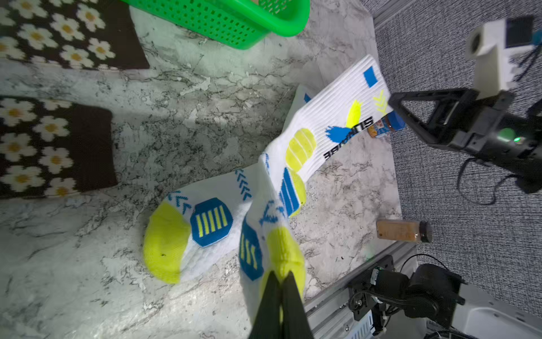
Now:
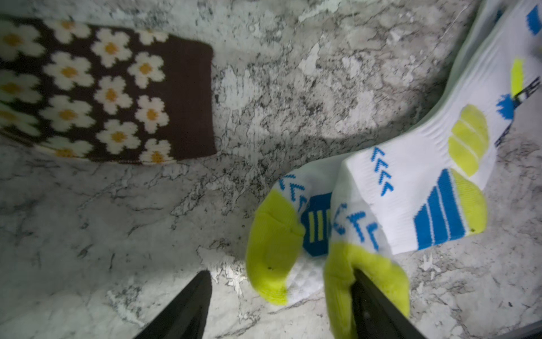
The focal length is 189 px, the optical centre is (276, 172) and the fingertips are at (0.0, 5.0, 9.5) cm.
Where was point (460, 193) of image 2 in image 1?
[294, 181]
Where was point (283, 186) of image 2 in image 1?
[170, 198]
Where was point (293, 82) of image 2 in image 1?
[179, 132]
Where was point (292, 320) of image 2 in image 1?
[191, 300]
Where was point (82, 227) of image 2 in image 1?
out of view
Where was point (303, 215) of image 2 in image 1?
[191, 218]
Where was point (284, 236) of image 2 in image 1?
[174, 231]
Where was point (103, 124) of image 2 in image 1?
[6, 169]
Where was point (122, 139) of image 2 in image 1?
[26, 180]
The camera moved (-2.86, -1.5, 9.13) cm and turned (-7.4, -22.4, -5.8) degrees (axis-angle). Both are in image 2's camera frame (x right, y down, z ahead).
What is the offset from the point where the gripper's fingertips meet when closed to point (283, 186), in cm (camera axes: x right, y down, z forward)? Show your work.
Same point in image 1: (170, 198)
Lens distortion: small
Corrected for the turn = (170, 198) rotated by (7.4, 22.4, 5.8) degrees = (253, 166)
Shift in x = 253 − 283 = -30 px
Pixels from centre = 253 − 276 = -23 px
Depth = (focal length × move right − pixels from centre × move ahead) / shift = (189 × (-2.86) − (-23) × 9.13) / (-30) = (-540.54 − (-209.99)) / (-30) = -330.55 / (-30) = 11.0 cm
Right of the camera = (x − centre x) × depth / focal length = (283 − 276) × 11.0 / 189 = 0.4 cm
Down from the camera = (y − centre y) × depth / focal length = (186 − 172) × 11.0 / 189 = 0.8 cm
Offset = (right, down, depth) − fingertips = (0.4, 0.8, 11.0) − (0.0, 5.0, 9.5) = (0.4, -4.2, 1.5) cm
Would closing now pinch that exact spot? no
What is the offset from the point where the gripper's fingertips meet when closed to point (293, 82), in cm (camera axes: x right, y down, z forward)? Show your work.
Same point in image 1: (179, 132)
Lens distortion: small
Corrected for the turn = (179, 132) rotated by (7.4, 22.4, 5.8) degrees = (264, 106)
Shift in x = 264 − 293 = -29 px
Pixels from centre = 264 − 276 = -12 px
Depth = (focal length × move right − pixels from centre × move ahead) / shift = (189 × (-2.86) − (-12) × 9.13) / (-29) = (-540.54 − (-109.56)) / (-29) = -430.98 / (-29) = 14.9 cm
Right of the camera ≈ 1.3 cm
Down from the camera ≈ -6.7 cm
Offset = (right, down, depth) − fingertips = (1.3, -6.7, 14.9) − (0.0, 5.0, 9.5) = (1.3, -11.7, 5.4) cm
Would closing now pinch that exact spot? no
